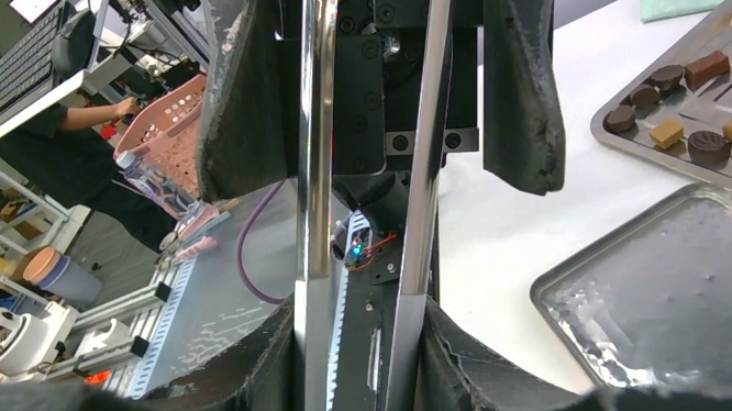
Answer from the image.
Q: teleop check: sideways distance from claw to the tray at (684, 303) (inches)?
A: right: 10.0
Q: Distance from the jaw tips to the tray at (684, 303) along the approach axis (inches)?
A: 4.6
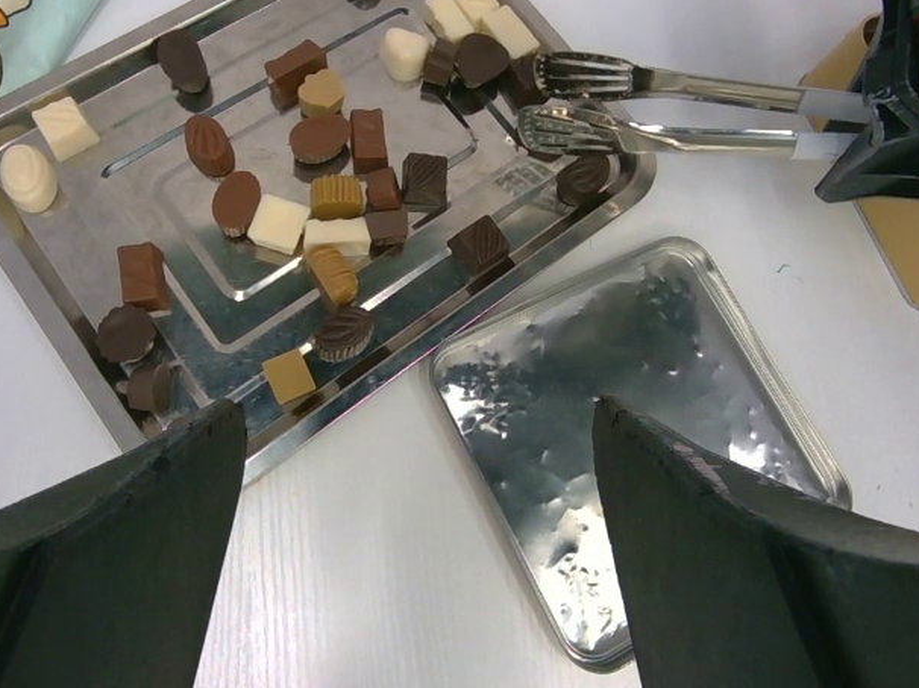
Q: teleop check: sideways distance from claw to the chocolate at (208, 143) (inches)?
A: left: 4.6
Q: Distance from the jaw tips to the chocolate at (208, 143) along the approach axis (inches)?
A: 9.1
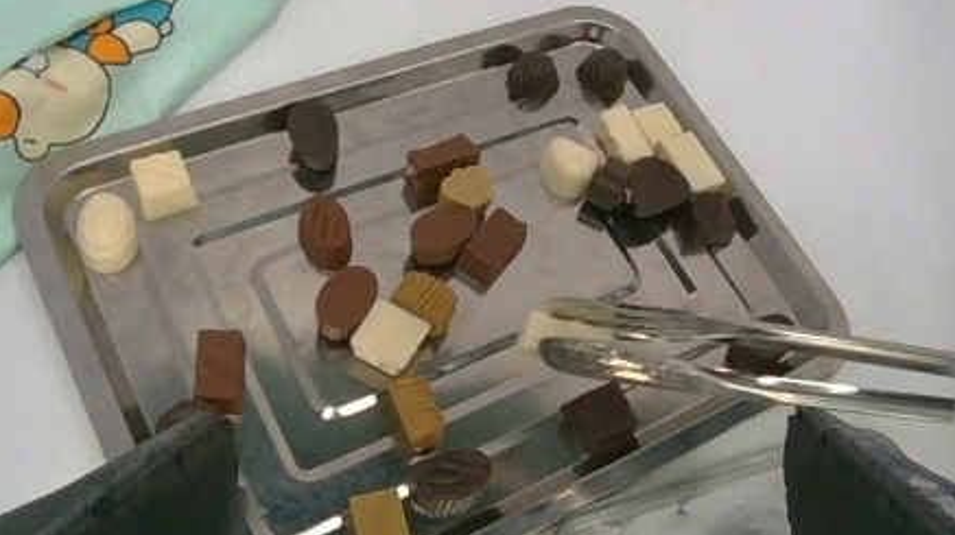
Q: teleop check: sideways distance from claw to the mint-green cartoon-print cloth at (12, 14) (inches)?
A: left: 9.2
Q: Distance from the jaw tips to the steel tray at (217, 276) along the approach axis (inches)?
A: 8.2
